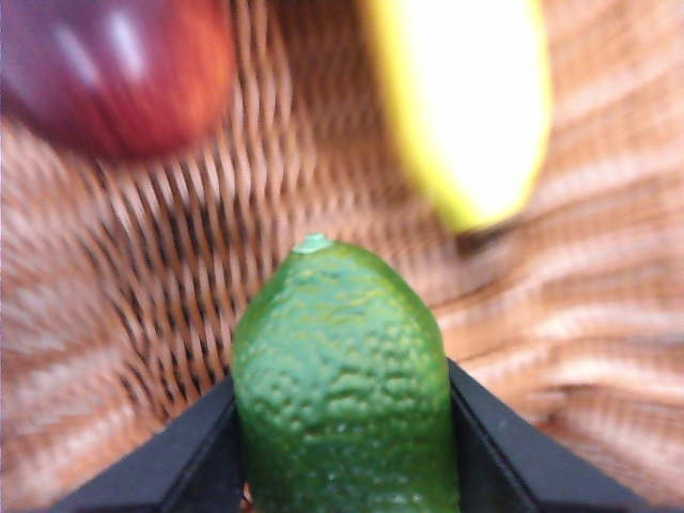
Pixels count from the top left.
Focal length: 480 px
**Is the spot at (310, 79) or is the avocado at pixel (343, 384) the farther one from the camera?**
The spot at (310, 79)

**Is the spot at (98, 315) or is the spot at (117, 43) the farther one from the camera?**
The spot at (98, 315)

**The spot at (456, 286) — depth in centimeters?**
Around 18.2 cm

